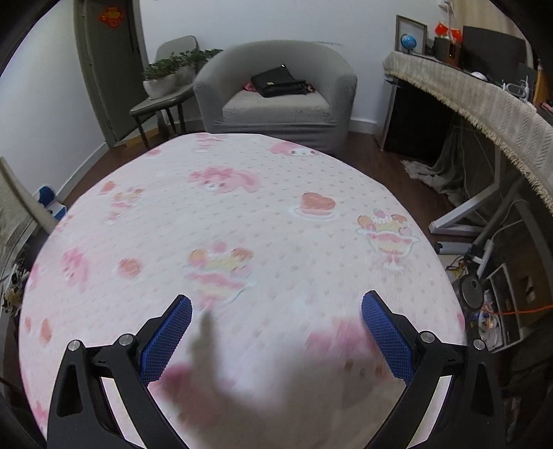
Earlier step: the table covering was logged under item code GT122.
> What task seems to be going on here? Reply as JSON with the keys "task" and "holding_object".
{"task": "unclear; the open gripper is over a cloth-covered table with nothing on it", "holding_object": false}
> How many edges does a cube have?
12 edges
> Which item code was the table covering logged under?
GT122
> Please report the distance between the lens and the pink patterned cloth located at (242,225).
0.172 m.
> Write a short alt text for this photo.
Robot gripper above a cloth-covered table in a room
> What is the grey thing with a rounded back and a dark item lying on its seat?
It is an armchair.
